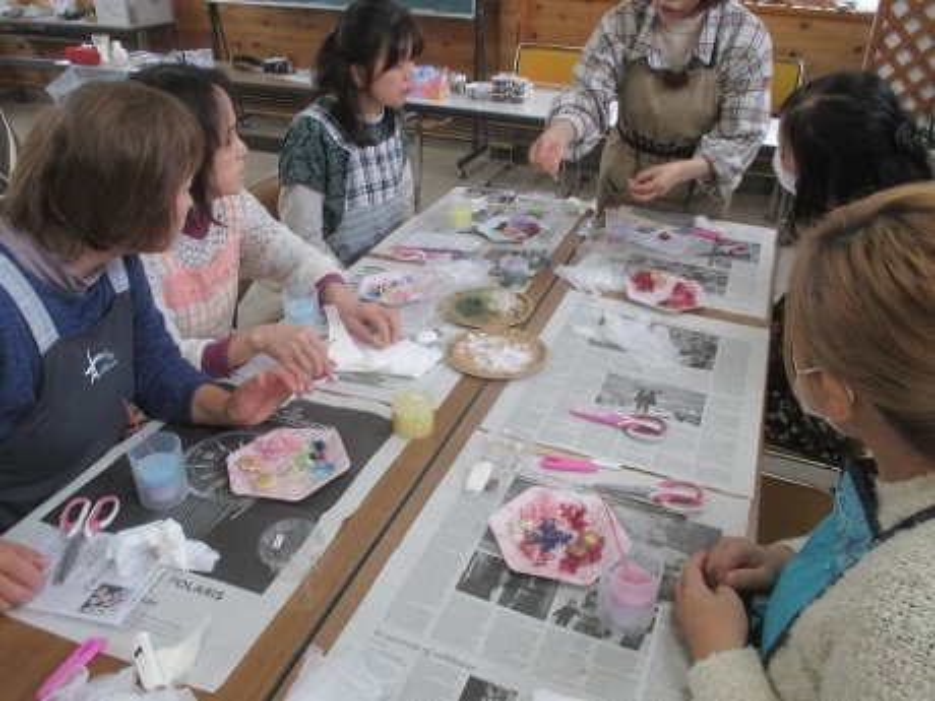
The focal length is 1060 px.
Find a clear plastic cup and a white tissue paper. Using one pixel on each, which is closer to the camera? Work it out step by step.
Clear plastic cup: pixel (629, 590), depth ≈ 111.8 cm
White tissue paper: pixel (375, 356), depth ≈ 157.9 cm
Compare the depths: 111.8 < 157.9
Closer: clear plastic cup
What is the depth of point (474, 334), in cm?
166.5
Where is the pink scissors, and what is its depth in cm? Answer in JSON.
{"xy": [661, 494], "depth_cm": 129.9}
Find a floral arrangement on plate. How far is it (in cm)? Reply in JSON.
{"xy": [557, 535], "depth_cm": 123.4}
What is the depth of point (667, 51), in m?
2.134
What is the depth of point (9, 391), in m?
1.268
